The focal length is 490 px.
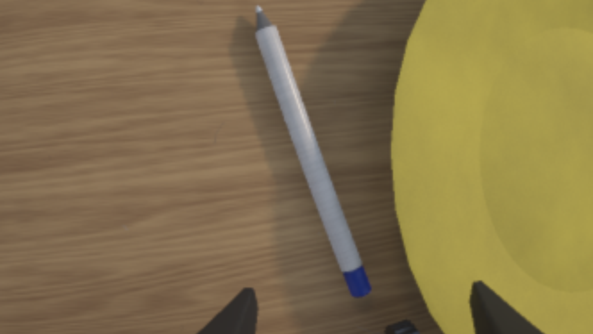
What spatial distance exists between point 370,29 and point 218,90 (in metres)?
0.064

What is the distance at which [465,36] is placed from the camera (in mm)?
179

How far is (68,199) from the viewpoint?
6.30 inches

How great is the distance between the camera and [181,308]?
0.167m

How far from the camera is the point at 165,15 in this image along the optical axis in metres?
0.169

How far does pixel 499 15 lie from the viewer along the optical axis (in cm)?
18.7

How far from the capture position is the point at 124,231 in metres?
0.164

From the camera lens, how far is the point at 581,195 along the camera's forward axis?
0.201m

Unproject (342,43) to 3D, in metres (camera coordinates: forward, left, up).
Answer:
(0.183, -0.017, 0.047)

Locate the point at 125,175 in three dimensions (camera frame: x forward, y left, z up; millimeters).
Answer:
(165, 59, -4)

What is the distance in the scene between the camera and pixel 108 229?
16.3 centimetres

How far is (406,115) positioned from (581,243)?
0.378 feet
